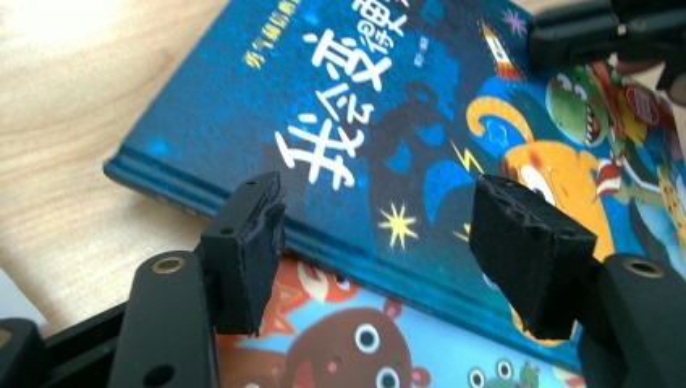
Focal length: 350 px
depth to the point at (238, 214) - 8 cm
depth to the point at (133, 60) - 16 cm
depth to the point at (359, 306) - 13 cm
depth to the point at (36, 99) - 14 cm
